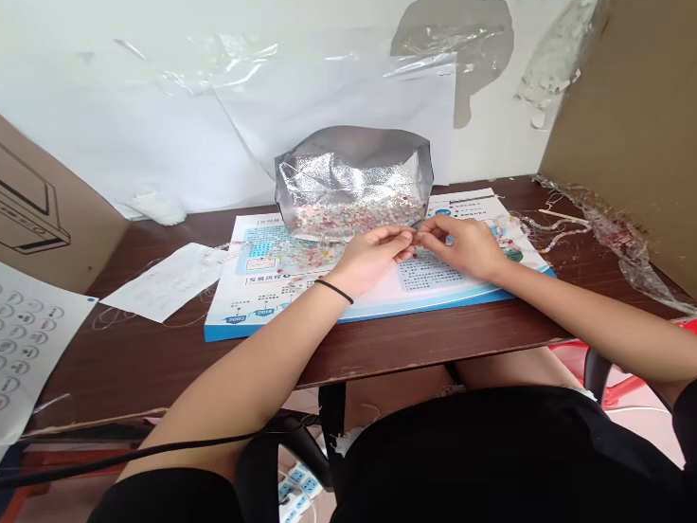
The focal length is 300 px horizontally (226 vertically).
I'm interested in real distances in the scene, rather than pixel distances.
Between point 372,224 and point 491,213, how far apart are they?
18.4cm

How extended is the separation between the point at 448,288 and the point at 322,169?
282 millimetres

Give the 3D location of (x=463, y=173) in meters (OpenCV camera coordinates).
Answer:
(0.197, -0.201, 0.516)

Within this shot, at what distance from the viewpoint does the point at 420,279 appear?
0.374m

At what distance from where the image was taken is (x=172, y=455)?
22.1 cm

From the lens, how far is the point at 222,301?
16.15 inches

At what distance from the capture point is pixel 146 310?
1.412 feet

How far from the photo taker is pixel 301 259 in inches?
17.35

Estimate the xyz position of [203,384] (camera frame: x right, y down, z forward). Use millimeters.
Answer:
(-113, 132, 263)

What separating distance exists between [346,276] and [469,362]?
32.0 centimetres

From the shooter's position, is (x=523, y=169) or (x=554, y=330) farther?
(x=523, y=169)

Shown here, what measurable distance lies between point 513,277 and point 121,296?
48.4cm

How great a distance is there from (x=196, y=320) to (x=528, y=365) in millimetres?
450

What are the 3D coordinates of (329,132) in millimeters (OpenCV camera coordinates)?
(-17, -206, 414)

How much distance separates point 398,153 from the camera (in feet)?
1.482

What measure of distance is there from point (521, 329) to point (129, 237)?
596 millimetres

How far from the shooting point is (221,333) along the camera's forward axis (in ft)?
1.227

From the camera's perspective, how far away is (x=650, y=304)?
0.895 feet

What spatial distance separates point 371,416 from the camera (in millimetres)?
410
